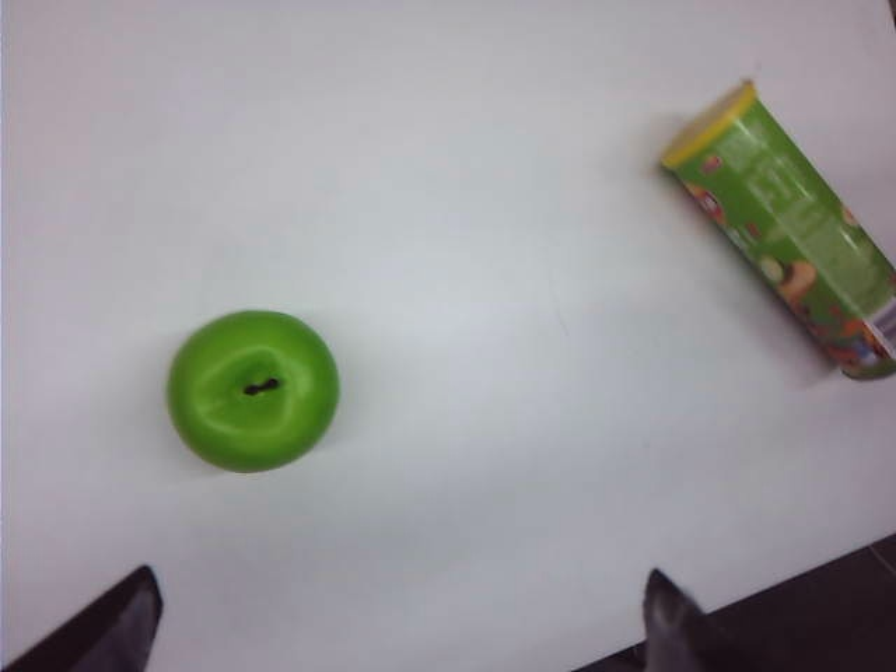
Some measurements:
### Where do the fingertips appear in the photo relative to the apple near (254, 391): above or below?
below

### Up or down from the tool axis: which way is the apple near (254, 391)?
down

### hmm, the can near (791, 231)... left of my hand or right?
right

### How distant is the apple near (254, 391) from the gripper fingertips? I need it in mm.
approx. 218 millimetres

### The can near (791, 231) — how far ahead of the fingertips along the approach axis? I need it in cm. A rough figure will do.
approx. 33 centimetres

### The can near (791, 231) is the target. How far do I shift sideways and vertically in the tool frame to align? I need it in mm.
right: 217 millimetres, then down: 59 millimetres

